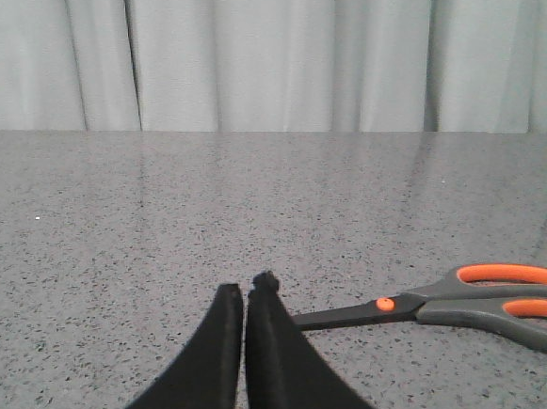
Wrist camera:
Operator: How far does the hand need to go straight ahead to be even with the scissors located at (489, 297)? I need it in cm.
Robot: Approximately 14.1 cm.
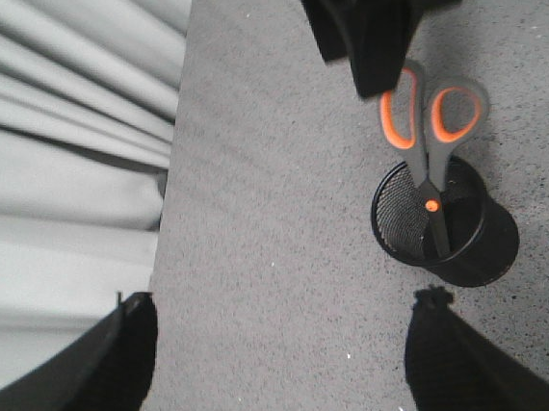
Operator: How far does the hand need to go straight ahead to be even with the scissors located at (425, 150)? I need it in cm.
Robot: Approximately 24.2 cm.
